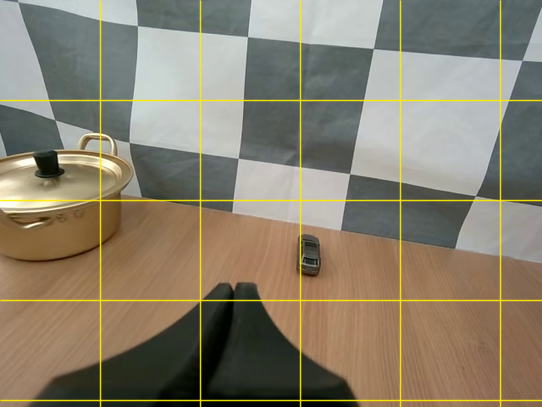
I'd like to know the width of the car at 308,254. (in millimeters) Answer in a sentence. I'd say 25 millimetres.
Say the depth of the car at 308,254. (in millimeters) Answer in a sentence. I'd estimate 367 millimetres.
